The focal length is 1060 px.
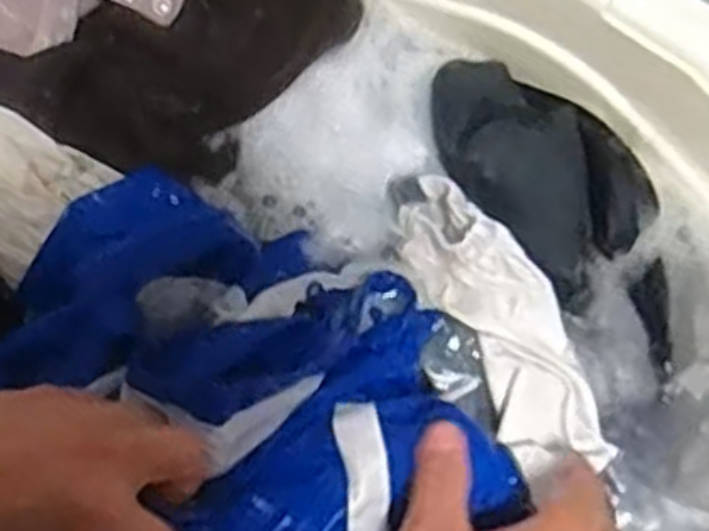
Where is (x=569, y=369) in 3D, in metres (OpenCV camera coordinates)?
(0.112, 0.054, 0.602)

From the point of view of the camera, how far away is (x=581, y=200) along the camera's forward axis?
59.9 centimetres

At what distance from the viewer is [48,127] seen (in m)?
0.528

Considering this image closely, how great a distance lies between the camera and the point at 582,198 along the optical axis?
1.963 feet

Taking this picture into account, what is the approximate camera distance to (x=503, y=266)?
603 mm

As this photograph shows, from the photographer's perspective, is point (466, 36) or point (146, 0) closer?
point (146, 0)

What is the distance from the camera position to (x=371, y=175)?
2.029ft

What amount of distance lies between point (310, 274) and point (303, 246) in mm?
29

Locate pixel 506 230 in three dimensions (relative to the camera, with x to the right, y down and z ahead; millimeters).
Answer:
(81, -20, 602)

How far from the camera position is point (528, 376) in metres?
0.593

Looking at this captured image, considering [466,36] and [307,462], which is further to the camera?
[466,36]

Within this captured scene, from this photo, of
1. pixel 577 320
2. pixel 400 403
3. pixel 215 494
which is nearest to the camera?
pixel 215 494

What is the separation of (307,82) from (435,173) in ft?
0.300

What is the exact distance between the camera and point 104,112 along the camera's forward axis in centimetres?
54.7

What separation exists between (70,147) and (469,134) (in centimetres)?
21.8

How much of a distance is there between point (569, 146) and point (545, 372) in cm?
12.2

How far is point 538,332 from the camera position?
60.7cm

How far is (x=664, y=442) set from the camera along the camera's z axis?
2.029 feet

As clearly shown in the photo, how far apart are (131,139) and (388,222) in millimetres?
156

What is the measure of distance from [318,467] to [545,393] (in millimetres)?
139

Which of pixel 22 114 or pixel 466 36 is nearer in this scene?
pixel 22 114

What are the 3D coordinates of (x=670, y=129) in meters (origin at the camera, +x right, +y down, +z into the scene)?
(0.178, -0.080, 0.643)

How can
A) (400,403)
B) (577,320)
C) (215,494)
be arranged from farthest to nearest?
1. (577,320)
2. (400,403)
3. (215,494)
